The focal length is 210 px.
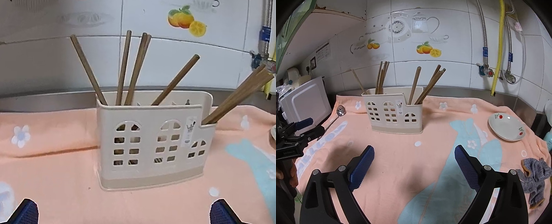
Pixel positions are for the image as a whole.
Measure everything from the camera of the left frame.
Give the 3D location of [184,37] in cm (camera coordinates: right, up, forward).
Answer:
(10.4, 16.9, 45.5)

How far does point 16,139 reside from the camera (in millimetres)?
377

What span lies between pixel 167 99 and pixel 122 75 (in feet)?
0.29

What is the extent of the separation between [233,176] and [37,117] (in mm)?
406

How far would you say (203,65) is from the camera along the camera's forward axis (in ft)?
1.63

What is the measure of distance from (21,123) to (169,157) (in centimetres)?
28.9

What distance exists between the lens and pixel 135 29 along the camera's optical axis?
0.42 meters

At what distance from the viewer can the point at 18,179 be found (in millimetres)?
319

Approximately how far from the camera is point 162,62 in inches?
18.28

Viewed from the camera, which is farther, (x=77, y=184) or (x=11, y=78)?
(x=11, y=78)

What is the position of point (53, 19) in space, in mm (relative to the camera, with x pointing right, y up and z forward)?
(-156, 183, 363)

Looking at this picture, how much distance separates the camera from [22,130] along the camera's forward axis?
1.254 ft

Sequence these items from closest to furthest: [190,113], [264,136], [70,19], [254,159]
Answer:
[190,113] < [70,19] < [254,159] < [264,136]

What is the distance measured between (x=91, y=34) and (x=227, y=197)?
39.2 cm

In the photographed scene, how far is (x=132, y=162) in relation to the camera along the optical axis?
1.018 feet

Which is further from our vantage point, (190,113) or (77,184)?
(77,184)

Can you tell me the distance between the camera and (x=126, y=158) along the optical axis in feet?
1.00
